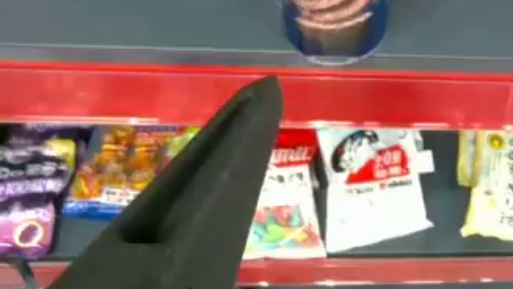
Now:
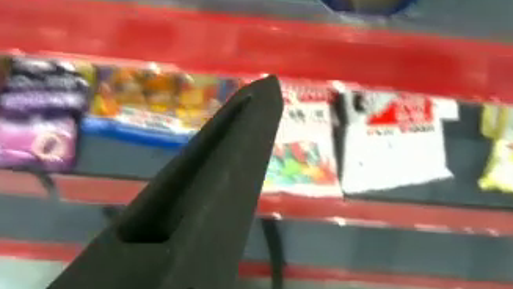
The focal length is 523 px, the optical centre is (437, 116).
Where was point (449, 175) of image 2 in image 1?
[430, 225]
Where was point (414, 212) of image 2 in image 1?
[402, 267]
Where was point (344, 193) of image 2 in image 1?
[328, 254]
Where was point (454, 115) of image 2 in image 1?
[429, 168]
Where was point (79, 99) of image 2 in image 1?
[59, 184]
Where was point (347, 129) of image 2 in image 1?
[327, 191]
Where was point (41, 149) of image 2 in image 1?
[20, 238]
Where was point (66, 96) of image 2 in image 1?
[46, 182]
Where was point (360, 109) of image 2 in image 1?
[338, 169]
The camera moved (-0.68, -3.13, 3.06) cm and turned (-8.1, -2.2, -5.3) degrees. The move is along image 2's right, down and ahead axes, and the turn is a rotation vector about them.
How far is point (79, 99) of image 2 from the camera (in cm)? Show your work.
In image 1: (59, 184)
Lens distortion: small
Without the rotation = (59, 184) rotated by (8.1, 2.2, 5.3) degrees = (89, 76)
Shift in y = 76 - 99 = -23 px
Pixels from centre = 76 - 116 = -40 px
Depth = (focal length * move down - pixels from centre * move ahead) / shift = (523 * (-3.13) - (-40) * 3.06) / (-23) = (-1636.99 - (-122.4)) / (-23) = -1514.59 / (-23) = 65.9 cm
